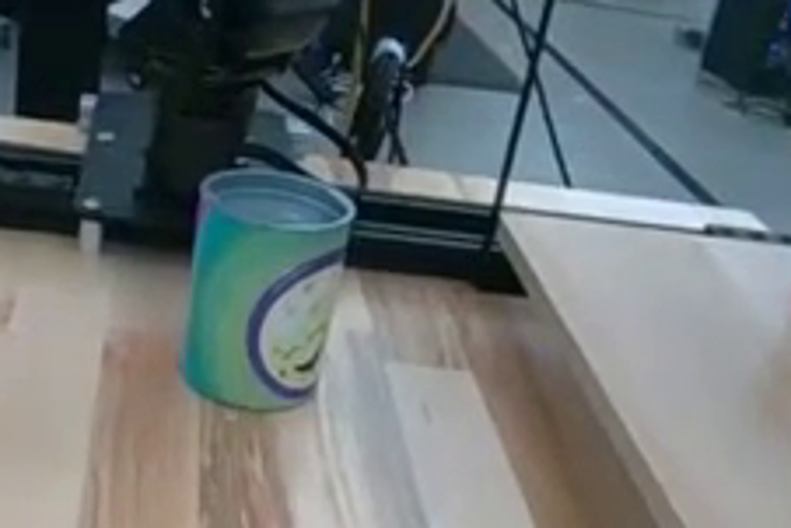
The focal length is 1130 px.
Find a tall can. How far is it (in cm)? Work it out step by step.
Pixel: (274, 215)
Edges: (249, 408), (281, 173)
Apparent size = √((281 − 249)² + (408 − 173)²) = 237 px
Physical size ≈ 10.3 cm
Depth = focal length × physical size / apparent size = 1130 × 10.3 / 237 = 49.1 cm
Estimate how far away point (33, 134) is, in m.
0.720
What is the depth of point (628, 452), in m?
0.430
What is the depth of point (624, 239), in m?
0.601
